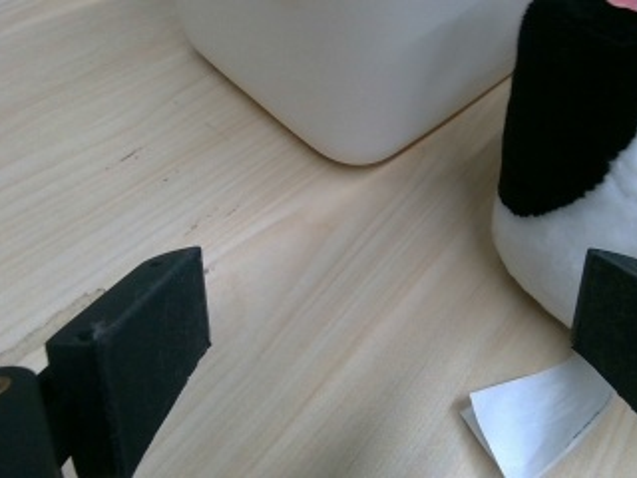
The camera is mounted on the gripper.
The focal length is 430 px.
If I'm looking through this camera, how far away is point (381, 82)? Give it in cm. Tell me briefly.
About 18.8 cm.
Could you estimate how far point (190, 74) is from the camera? Give it in cm. Answer in a sentence.
I'd say 27.3 cm.
For this image, determine the depth of point (357, 28). Give it in cm. Answer in a sentence.
The depth is 16.7 cm.
